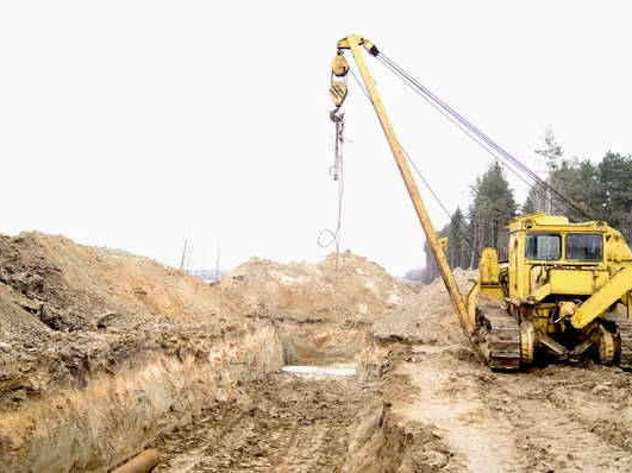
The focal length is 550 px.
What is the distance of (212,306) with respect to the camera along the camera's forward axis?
25624 millimetres

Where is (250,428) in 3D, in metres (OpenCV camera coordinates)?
(-1.42, 4.19, 12.03)

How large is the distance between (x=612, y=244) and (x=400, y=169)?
519cm

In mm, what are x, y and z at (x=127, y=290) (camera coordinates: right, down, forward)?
(-6446, 1860, 19042)

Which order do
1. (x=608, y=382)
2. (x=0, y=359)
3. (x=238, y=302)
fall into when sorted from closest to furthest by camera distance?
(x=0, y=359), (x=608, y=382), (x=238, y=302)

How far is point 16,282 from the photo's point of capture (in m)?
11.7

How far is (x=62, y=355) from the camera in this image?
8.29 metres

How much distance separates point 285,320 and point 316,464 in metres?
23.8

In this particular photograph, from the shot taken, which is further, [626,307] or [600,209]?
[600,209]

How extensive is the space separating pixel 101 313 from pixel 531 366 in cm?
1003

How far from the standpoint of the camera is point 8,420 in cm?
669

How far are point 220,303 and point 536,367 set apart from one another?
19.3 metres

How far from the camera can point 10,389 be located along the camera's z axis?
691 cm

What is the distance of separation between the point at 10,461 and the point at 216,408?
719 centimetres

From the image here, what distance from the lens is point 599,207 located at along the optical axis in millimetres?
39669

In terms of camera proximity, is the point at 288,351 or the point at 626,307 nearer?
the point at 626,307

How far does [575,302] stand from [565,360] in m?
1.16

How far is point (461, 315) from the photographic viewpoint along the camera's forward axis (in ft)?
44.5

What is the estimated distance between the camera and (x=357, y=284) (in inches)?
1611

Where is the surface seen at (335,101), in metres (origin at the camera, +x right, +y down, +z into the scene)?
(0.49, -3.44, 13.98)

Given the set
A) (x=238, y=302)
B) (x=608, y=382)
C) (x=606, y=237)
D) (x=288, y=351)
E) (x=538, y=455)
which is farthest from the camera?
(x=238, y=302)

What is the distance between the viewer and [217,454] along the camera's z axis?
9.97 m

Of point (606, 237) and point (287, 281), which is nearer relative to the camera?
point (606, 237)
